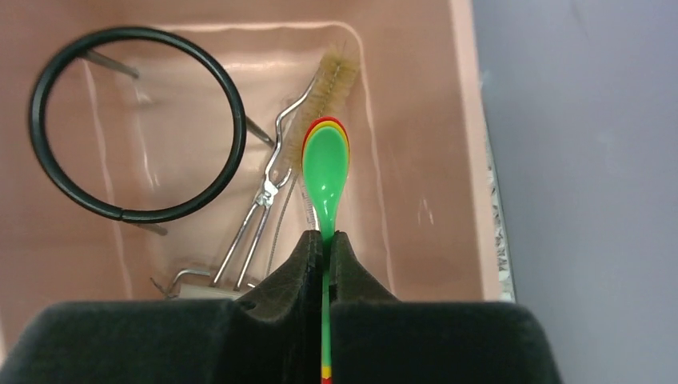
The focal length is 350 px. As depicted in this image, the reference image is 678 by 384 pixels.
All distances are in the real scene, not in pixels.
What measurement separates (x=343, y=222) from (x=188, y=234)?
123 mm

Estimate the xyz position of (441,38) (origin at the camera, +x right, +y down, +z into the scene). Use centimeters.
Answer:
(4.9, -7.6, 16.9)

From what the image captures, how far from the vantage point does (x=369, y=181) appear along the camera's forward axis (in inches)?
10.87

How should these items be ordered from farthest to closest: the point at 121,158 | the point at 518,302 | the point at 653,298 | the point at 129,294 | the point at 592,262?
the point at 518,302 → the point at 592,262 → the point at 653,298 → the point at 121,158 → the point at 129,294

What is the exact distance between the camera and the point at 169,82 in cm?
25.7

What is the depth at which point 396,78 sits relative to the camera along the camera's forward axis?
21.6 cm

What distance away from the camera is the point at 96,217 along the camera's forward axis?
196mm

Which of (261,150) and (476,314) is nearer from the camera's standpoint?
(476,314)

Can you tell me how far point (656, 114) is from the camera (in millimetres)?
234

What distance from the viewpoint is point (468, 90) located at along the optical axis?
0.164m

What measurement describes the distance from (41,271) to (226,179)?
0.083m

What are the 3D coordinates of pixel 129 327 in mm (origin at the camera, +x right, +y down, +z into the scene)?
(-19, 12, 32)

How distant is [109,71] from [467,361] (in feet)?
0.924

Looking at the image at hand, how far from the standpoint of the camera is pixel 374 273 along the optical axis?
0.287 m

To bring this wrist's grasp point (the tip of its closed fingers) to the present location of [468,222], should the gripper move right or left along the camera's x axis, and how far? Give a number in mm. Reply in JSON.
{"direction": "right", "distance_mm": 70}

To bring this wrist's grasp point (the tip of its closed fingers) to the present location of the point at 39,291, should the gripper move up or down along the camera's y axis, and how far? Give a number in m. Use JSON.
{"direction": "down", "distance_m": 0.020}

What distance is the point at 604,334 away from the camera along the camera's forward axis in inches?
12.25

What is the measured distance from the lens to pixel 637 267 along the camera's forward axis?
269 mm

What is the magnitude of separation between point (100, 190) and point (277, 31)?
15.3 cm

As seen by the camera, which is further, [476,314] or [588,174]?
[588,174]

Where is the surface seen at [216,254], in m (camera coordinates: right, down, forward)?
(-0.097, 0.047, 0.268)

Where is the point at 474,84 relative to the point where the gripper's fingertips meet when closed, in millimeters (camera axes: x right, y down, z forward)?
(69, -71, 16)

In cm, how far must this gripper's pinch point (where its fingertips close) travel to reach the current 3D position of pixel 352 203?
14.9

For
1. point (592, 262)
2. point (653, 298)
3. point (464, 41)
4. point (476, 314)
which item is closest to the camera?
point (476, 314)

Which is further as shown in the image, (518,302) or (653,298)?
(518,302)

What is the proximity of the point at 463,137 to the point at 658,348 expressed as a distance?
0.262 metres

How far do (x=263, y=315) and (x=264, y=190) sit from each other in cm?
24.2
